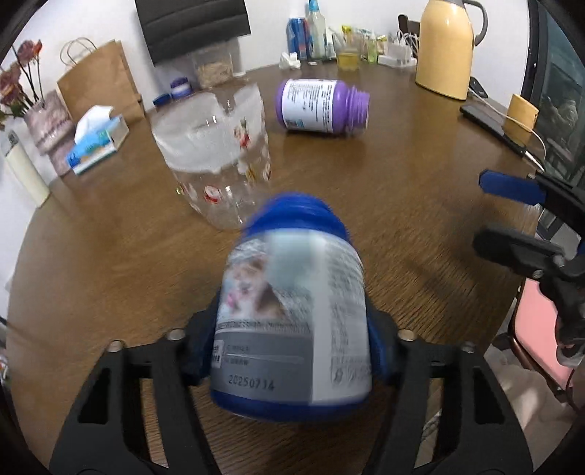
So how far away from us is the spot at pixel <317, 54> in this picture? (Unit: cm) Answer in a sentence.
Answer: The camera is separated from the spot at pixel <317, 54> by 57.8 cm.
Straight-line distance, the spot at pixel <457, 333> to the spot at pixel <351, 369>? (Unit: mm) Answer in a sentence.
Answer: The distance separating the spot at pixel <457, 333> and the spot at pixel <351, 369> is roughly 93 mm.
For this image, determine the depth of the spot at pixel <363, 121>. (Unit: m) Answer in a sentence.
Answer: The camera is separated from the spot at pixel <363, 121> by 0.195 m.
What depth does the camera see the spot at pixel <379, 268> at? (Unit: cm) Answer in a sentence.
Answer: The camera is separated from the spot at pixel <379, 268> by 13.7 cm.
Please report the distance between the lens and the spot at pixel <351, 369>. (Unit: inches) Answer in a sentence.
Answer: The spot at pixel <351, 369> sits 2.5 in from the camera.
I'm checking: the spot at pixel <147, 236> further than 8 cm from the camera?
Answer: yes
